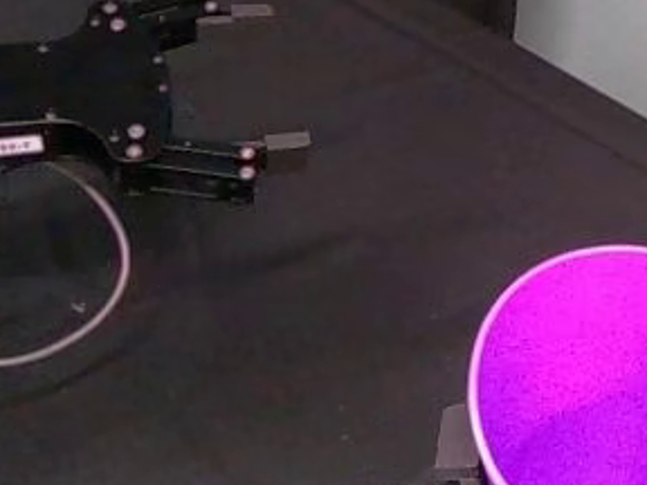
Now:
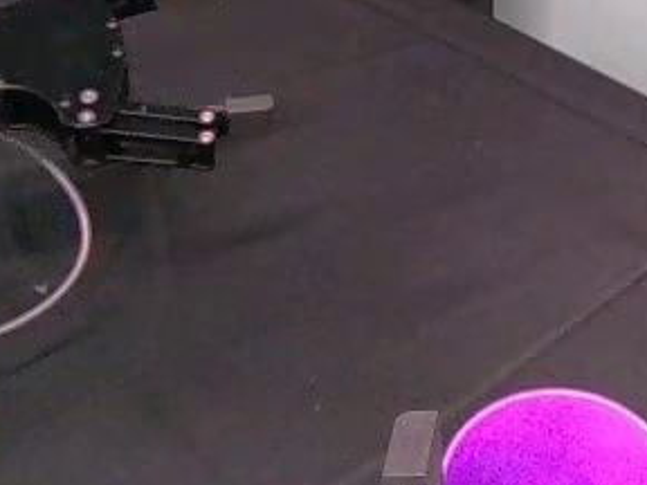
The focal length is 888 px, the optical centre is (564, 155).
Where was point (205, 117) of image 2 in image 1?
[245, 153]
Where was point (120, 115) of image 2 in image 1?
[165, 151]
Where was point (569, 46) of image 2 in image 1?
[585, 65]
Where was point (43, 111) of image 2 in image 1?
[93, 144]
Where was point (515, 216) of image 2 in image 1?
[536, 248]
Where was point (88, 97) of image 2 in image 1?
[135, 132]
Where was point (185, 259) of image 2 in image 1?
[217, 282]
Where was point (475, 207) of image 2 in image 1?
[497, 238]
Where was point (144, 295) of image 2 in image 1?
[179, 317]
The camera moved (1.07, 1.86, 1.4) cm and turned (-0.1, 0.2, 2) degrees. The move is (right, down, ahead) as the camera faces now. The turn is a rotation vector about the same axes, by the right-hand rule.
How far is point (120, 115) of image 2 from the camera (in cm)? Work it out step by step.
Same point in image 1: (165, 151)
Lens distortion: small
Corrected for the turn = (165, 151) rotated by (0.1, -0.2, -2) degrees = (161, 163)
Shift in y = 163 - 115 = 48 px
Pixels from centre = 163 - 155 = 8 px
Depth = (focal length * move down - pixels from centre * move ahead) / shift = (888 * 1.86 - 8 * 1.4) / 48 = (1651.68 - 11.2) / 48 = 1640.48 / 48 = 34.2 cm
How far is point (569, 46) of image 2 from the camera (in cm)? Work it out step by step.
Same point in image 1: (585, 65)
Lens distortion: small
Corrected for the turn = (585, 65) rotated by (0.1, -0.2, -2) degrees = (579, 63)
Shift in y = 63 - 46 = 17 px
Pixels from centre = 63 - 155 = -92 px
Depth = (focal length * move down - pixels from centre * move ahead) / shift = (888 * 1.86 - (-92) * 1.4) / 17 = (1651.68 - (-128.8)) / 17 = 1780.48 / 17 = 104.7 cm
